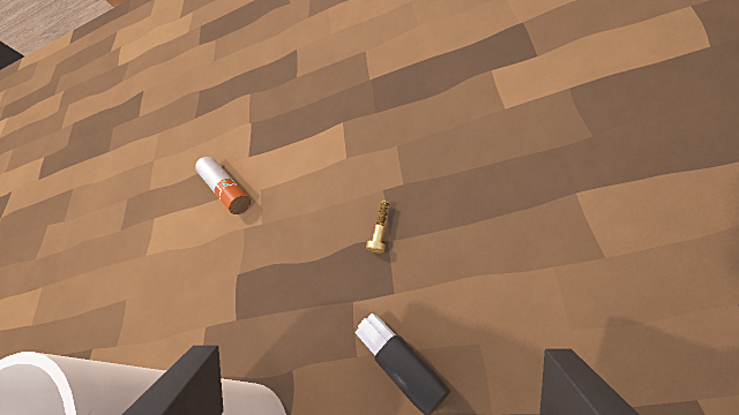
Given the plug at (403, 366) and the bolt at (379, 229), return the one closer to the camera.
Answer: The plug
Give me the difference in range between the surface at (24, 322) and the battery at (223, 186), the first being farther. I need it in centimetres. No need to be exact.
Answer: 4 cm
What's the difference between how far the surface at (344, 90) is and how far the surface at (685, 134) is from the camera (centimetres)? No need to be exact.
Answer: 9 cm
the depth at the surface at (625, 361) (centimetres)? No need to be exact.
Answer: 14 cm
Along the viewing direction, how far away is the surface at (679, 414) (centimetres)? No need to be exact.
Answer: 13 cm
